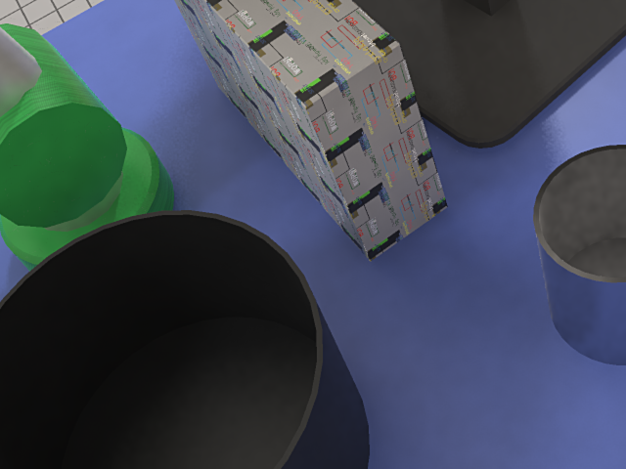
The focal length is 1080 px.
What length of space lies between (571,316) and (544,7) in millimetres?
268

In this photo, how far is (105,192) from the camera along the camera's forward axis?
0.691 m

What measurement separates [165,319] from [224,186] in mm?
117

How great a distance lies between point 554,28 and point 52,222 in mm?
361

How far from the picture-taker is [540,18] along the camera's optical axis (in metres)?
0.749

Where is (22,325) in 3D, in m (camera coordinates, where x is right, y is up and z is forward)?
(-0.164, -0.051, 0.612)

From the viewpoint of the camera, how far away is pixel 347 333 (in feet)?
2.169

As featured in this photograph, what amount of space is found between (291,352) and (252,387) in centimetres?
3.2

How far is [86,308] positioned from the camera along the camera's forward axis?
64.3 centimetres

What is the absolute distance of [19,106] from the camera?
629 millimetres

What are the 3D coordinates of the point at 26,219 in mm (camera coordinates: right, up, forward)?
(-175, 9, 667)

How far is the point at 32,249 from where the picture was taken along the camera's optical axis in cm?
72.1

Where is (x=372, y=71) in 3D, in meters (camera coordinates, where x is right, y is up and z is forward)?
(0.031, 0.087, 0.574)

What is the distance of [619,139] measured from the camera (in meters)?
0.687

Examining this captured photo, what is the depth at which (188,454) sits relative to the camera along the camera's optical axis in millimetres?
640

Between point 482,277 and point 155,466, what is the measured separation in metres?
0.227

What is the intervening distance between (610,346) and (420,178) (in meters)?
0.154

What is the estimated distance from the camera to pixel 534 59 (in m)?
0.730
